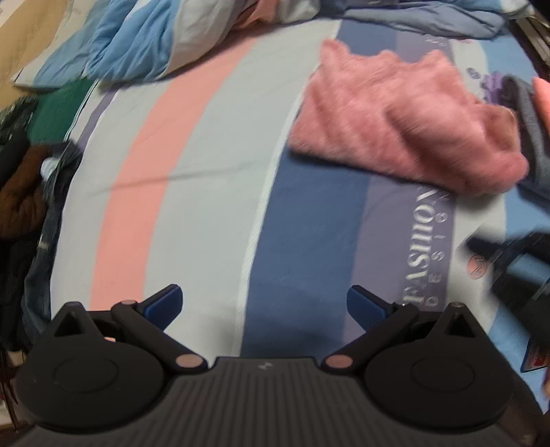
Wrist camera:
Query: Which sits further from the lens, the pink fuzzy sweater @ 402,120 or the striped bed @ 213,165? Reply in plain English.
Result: The striped bed is further away.
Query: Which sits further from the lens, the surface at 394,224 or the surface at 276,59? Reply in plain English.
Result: The surface at 276,59 is further away.
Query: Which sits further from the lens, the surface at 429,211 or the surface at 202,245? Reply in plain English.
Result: The surface at 202,245 is further away.
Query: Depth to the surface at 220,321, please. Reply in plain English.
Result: Maybe 36.6 centimetres.
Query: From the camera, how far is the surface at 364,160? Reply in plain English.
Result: It's about 34.3 centimetres away.
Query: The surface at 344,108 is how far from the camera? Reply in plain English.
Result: Estimated at 32.2 centimetres.
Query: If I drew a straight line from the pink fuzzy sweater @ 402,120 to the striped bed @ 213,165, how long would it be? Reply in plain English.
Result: The distance is about 31.9 centimetres.
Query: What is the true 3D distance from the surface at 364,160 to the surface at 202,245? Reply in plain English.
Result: Around 28.7 centimetres.
